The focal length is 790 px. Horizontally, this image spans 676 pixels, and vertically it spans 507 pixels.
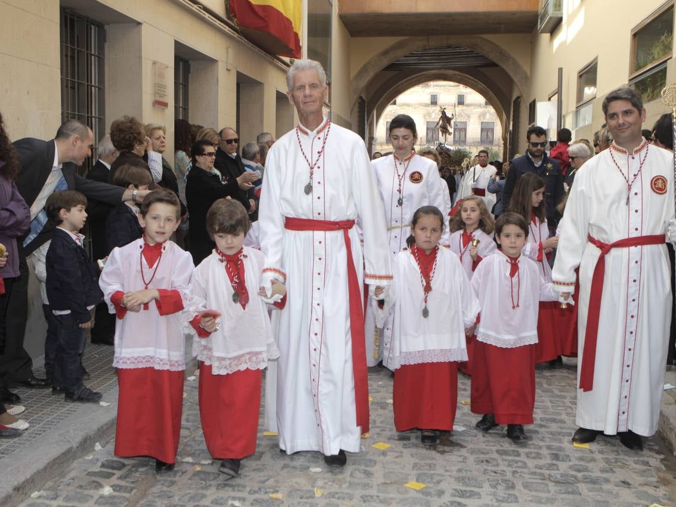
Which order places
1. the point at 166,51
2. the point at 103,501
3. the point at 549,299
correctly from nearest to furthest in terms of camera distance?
the point at 103,501
the point at 549,299
the point at 166,51

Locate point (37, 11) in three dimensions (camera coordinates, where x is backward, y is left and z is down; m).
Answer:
(-6.37, 2.44, -1.96)

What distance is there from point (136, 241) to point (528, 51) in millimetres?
22115

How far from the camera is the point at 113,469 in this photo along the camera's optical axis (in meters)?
4.36

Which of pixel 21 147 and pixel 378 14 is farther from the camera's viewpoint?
pixel 378 14

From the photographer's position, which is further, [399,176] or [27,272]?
[399,176]

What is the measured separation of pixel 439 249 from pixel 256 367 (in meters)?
1.47

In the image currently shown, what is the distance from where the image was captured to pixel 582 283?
16.5 feet

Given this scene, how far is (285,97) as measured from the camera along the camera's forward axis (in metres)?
16.5

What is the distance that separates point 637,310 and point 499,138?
7018 cm

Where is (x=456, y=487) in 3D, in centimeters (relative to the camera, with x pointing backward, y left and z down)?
(-421, -62, 124)

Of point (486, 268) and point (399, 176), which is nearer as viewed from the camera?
point (486, 268)

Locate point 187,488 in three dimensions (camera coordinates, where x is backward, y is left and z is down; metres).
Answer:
(-4.12, 0.79, 1.23)

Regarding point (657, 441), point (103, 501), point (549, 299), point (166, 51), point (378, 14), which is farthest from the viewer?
point (378, 14)

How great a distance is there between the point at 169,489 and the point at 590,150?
20.8ft

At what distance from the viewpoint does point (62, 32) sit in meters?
7.74

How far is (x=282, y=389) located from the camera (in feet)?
15.1

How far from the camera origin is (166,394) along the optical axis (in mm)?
4272

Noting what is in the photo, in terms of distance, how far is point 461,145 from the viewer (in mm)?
72024

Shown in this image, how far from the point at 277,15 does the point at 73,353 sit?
854 cm

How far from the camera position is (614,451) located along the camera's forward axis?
15.9ft

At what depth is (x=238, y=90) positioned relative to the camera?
14282mm

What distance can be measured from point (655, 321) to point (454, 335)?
120 centimetres
